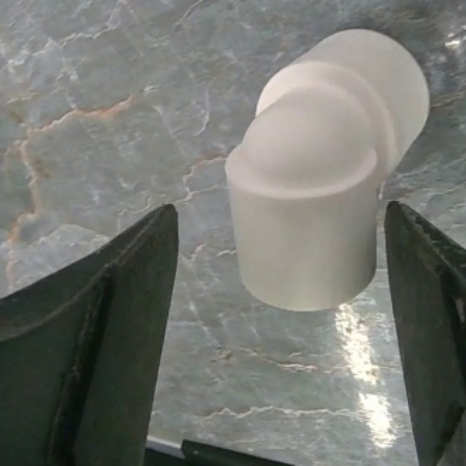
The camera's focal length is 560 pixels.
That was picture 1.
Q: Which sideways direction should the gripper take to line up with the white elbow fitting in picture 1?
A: right
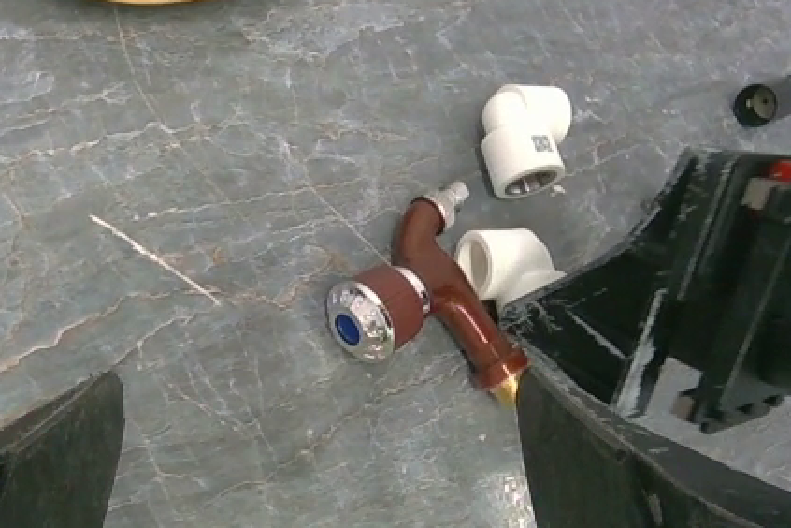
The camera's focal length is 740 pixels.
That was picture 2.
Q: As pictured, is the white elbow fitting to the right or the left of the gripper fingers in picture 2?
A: right
